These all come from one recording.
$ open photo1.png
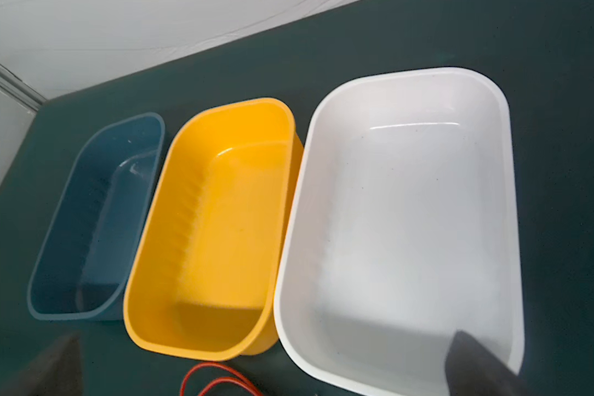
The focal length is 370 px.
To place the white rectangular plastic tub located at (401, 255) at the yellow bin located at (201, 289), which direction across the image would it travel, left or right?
left
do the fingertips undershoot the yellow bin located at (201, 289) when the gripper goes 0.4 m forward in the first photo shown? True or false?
False
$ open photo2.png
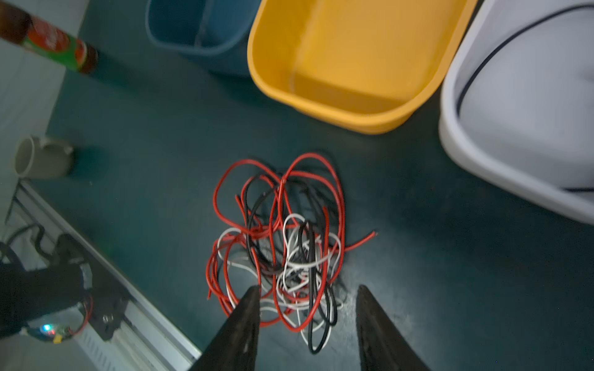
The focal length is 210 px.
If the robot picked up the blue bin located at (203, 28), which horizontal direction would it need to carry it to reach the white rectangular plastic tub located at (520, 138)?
right
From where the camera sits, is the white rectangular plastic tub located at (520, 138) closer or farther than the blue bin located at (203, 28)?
closer
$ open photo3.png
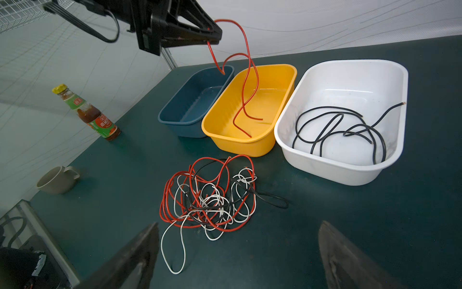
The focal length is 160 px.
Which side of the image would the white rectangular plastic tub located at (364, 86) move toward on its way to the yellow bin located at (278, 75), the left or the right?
left
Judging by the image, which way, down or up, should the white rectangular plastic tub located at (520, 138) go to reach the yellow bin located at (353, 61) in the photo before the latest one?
up
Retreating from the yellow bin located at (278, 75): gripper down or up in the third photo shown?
down
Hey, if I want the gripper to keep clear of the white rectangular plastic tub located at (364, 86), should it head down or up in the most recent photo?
down
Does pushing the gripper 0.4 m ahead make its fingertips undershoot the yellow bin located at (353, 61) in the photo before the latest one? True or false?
False
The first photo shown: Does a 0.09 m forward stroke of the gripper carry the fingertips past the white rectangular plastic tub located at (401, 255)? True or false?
False
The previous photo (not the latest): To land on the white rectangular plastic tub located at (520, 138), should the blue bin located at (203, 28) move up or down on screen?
down
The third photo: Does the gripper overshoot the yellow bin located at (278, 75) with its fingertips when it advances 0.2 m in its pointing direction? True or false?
False
